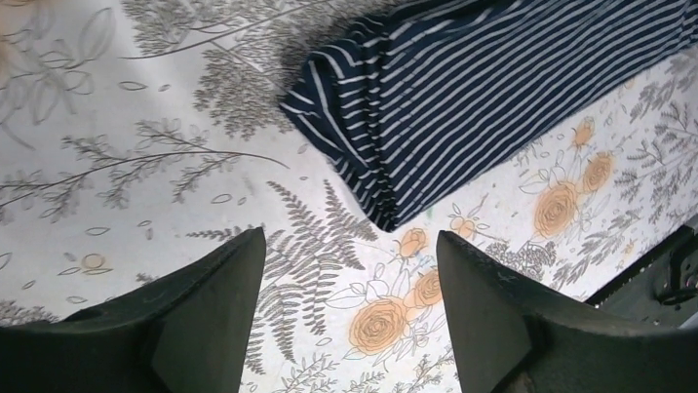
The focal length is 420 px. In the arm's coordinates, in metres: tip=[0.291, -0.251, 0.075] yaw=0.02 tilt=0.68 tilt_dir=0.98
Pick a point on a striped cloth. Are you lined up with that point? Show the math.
Striped cloth: at (454, 74)
Where the gripper would land if lowered vertically: (295, 185)
Gap right in the picture ≈ 0.069 m
Gap up in the picture ≈ 0.053 m
Picture right, in the arm's axes = (cos(yaw), sin(yaw)) = (cos(0.02), sin(0.02)) = (1.000, 0.020)
Picture up, in the arm's axes = (-sin(yaw), cos(yaw)) = (-0.020, 1.000)
Move = gap right · picture right + gap up · picture up = 0.069 · (1.000, 0.020) + 0.053 · (-0.020, 1.000) = (0.068, 0.054) m
New position = tip + move = (0.291, -0.251) + (0.068, 0.054) = (0.359, -0.197) m
Distance to move = √(0.068² + 0.054²) = 0.087 m
Lined up (within 0.02 m)? 0.087 ≥ 0.02, so no
